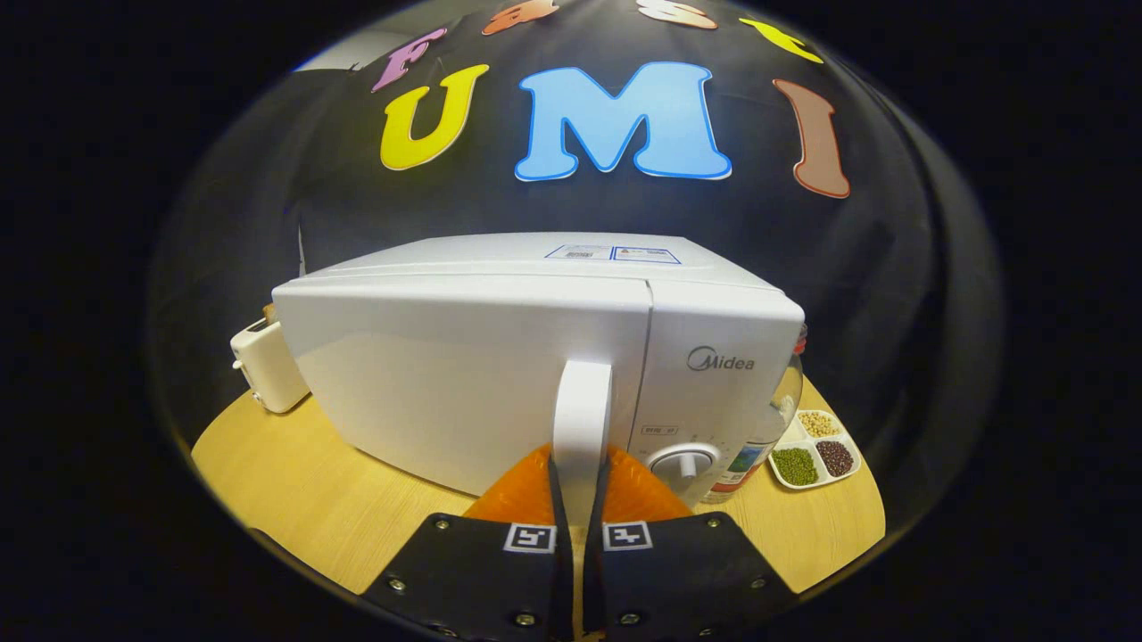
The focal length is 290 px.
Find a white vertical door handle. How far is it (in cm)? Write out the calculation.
Location: (583, 419)
Endpoints: (551, 441), (606, 446)
Apparent size = sqrt((606 - 551)^2 + (446 - 441)^2) = 55 px
True size ≈ 2.1 cm
Depth = focal length * true size / apparent size = 290 * 2.1 / 55 = 11.1 cm
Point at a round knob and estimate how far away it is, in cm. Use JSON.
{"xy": [686, 462], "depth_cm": 13.6}
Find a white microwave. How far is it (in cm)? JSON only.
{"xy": [464, 374], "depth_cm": 13.5}
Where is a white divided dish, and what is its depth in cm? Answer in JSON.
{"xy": [813, 451], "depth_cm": 24.5}
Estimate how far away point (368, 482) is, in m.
0.230
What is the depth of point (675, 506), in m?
0.084
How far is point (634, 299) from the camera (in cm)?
10.6
